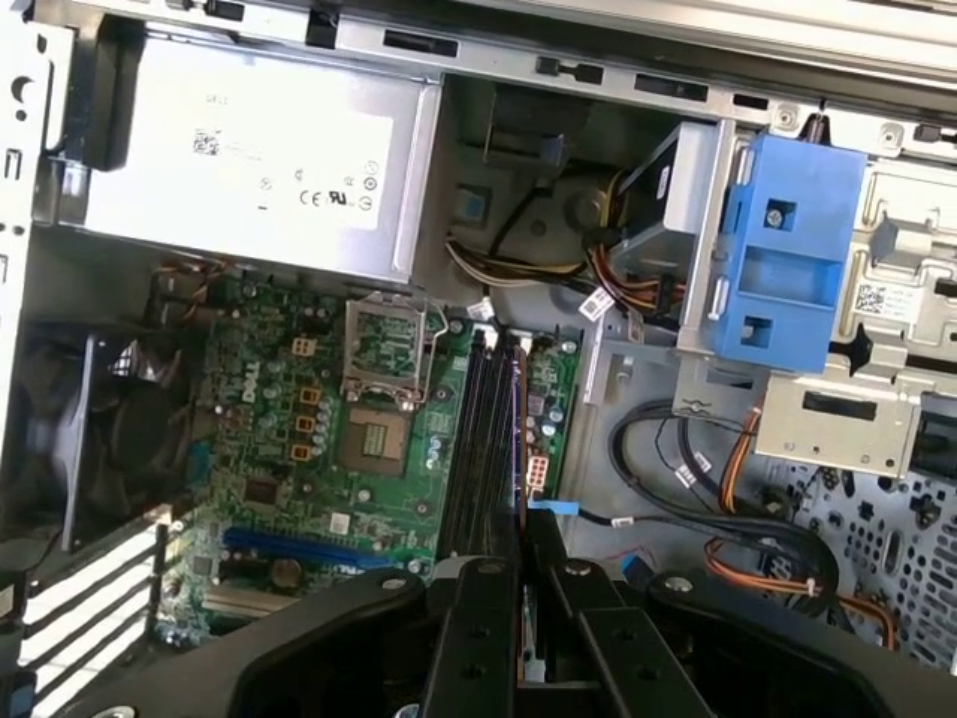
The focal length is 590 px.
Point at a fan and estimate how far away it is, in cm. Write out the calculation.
Location: (97, 434)
Opposite edges: (84, 545), (110, 328)
Apparent size = √((110 - 84)² + (545 - 328)²) = 219 px
True size ≈ 9.2 cm
Distance = focal length · true size / apparent size = 590 · 9.2 / 219 = 24.8 cm
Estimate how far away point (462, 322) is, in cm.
37.1
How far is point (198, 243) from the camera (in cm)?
22.8
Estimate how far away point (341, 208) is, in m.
0.226
